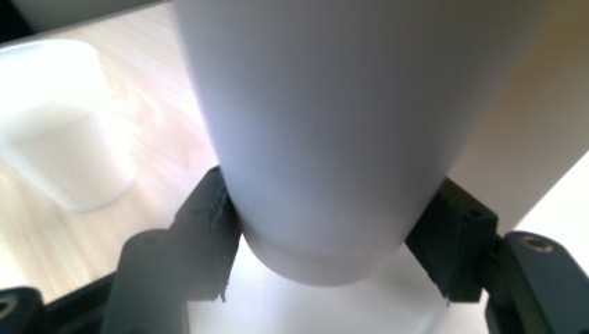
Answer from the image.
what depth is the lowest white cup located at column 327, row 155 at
5 cm

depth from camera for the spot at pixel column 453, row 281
7 cm

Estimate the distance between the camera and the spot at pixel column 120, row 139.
21 cm

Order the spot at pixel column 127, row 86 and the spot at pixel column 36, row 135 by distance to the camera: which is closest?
The spot at pixel column 36, row 135

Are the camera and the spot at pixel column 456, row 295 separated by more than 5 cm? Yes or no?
Yes

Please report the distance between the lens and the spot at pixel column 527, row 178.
10 cm

